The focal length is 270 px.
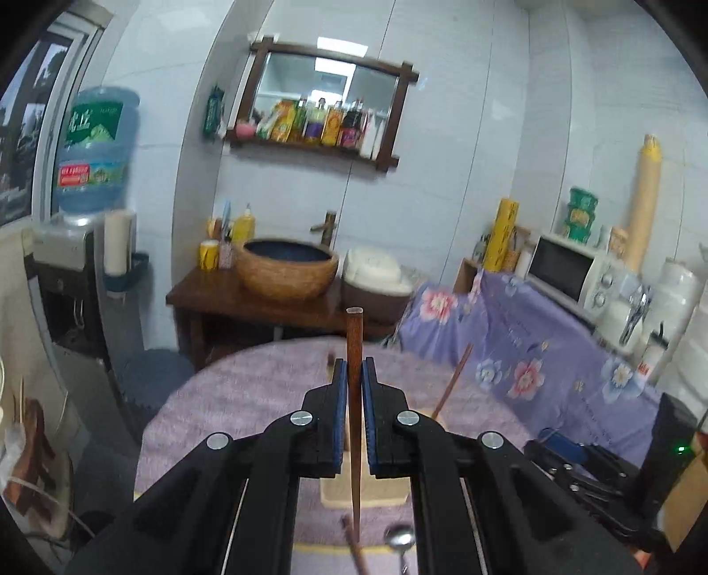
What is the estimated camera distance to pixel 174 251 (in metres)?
0.770

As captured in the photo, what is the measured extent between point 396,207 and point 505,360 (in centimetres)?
83.8

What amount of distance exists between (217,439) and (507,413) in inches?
27.27

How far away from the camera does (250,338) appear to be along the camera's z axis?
3.510ft

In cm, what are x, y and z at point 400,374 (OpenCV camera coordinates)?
(11.4, 19.2, 65.1)

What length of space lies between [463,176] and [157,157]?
1.339 metres

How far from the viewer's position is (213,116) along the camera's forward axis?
0.695 metres

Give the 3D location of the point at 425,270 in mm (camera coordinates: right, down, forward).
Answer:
(368, -141, 1383)

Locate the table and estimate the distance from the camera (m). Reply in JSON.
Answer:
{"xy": [248, 389], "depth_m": 0.492}

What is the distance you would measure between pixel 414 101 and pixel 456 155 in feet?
1.124

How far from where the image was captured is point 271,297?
0.873 m

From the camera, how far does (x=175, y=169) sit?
0.649 m

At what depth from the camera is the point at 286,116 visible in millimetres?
908

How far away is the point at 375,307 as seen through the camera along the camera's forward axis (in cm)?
86.1

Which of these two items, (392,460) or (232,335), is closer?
(392,460)

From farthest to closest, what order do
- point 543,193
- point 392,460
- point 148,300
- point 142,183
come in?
1. point 543,193
2. point 148,300
3. point 142,183
4. point 392,460

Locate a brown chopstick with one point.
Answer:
[354, 354]

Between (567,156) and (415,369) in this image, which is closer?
(415,369)

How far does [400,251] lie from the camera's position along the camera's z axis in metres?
1.321
